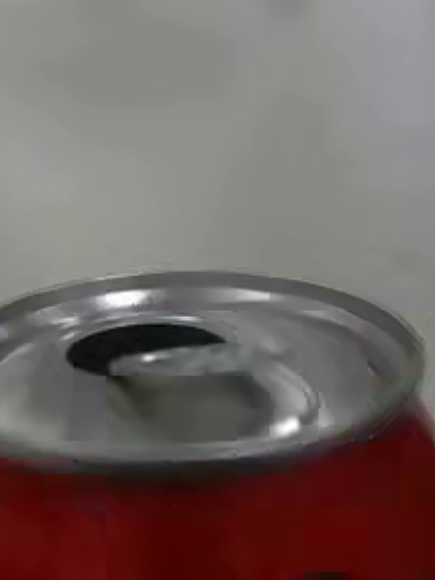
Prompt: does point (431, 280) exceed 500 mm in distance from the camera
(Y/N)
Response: N

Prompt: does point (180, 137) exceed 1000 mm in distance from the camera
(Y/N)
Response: N

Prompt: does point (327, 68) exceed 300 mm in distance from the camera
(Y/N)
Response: Y

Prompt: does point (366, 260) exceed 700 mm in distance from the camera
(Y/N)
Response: N

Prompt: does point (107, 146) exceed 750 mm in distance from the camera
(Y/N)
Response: N

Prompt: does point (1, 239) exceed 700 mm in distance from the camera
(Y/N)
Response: N

